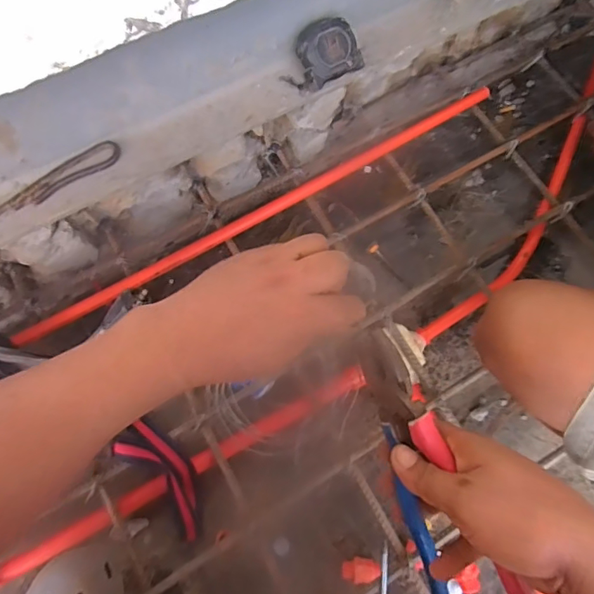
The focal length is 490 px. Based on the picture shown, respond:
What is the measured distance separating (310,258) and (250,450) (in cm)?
46.9

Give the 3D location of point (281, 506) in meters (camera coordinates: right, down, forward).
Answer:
(-0.020, 0.285, 0.690)

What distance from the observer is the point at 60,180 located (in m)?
0.661

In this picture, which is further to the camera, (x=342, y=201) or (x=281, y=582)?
(x=342, y=201)

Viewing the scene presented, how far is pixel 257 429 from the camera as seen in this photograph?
0.731 metres

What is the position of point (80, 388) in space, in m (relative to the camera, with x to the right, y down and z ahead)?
(-0.131, 0.055, 0.306)

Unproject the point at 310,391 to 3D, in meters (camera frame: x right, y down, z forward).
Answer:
(0.021, 0.139, 0.738)

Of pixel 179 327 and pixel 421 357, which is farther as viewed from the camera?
pixel 421 357

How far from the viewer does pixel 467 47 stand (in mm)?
892

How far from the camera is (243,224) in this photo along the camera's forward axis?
0.789m

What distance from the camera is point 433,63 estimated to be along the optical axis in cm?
89.4

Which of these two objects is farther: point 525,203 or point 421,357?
point 525,203

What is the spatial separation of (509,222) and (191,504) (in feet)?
2.273

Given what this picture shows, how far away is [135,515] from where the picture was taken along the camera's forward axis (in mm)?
725

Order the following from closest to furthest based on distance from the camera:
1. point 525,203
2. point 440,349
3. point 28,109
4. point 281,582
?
point 28,109 < point 281,582 < point 440,349 < point 525,203

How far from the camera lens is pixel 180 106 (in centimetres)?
68.3

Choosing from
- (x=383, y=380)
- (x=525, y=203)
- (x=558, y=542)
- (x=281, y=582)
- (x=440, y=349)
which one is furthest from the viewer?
(x=525, y=203)

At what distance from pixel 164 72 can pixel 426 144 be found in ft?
1.596

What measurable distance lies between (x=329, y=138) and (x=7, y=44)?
0.615 meters

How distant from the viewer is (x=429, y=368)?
783mm

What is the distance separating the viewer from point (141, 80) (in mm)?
612

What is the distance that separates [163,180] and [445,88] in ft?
1.907

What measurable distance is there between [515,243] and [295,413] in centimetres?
48.8
